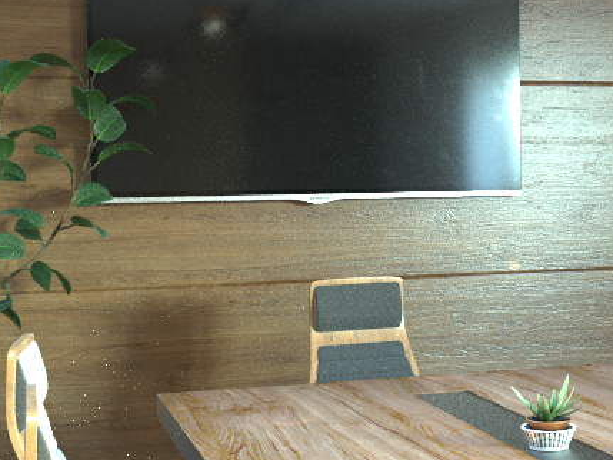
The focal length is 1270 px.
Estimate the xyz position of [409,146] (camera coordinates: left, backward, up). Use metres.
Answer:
(-0.49, -5.96, 0.39)

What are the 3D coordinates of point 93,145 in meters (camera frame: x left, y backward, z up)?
(0.88, -5.43, 0.36)

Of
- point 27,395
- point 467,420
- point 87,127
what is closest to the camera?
point 27,395

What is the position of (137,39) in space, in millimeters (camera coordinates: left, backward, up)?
(731, -5662, 835)

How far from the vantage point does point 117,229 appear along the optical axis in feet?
18.8

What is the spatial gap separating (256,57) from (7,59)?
1.14 metres

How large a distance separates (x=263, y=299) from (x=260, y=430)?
2.24m

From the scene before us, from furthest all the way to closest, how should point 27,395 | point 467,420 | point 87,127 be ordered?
point 87,127 → point 467,420 → point 27,395

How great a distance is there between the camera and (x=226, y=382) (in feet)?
19.3

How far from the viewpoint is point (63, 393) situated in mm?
5717

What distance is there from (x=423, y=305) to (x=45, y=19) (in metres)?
2.16

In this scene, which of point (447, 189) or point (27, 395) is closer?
point (27, 395)

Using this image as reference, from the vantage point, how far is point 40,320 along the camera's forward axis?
18.6ft

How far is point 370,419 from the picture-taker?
3.79 meters

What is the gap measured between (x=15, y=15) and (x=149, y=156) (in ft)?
2.70

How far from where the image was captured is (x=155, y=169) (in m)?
5.70

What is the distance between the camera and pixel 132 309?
18.9 feet

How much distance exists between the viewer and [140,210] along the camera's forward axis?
576 centimetres

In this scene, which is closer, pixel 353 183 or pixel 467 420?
pixel 467 420

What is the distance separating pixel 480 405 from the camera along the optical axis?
13.1ft

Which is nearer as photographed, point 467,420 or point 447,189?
point 467,420

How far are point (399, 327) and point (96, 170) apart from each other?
1531mm

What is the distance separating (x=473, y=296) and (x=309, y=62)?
1387 millimetres
